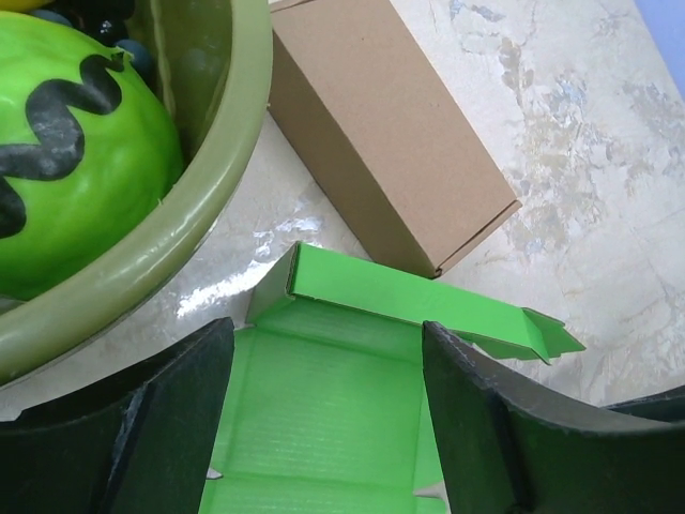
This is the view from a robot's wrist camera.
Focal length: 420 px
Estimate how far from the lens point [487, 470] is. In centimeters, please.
It's 8.1 centimeters away.

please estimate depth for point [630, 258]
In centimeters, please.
Around 40.3 centimeters.

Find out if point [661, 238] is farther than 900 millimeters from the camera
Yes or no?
No

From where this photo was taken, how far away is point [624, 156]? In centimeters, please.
Around 43.9 centimeters.

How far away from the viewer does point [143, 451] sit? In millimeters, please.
Maybe 82 millimeters.

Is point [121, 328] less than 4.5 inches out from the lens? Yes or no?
No

